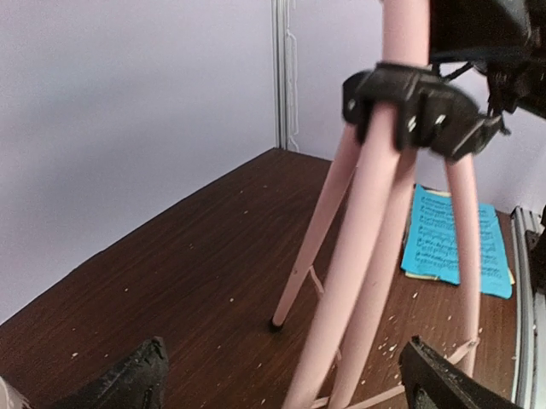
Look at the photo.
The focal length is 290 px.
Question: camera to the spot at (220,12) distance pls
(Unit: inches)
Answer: The depth is 21.7in.

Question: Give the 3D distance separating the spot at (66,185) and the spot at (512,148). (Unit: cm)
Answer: Just about 94.7cm.

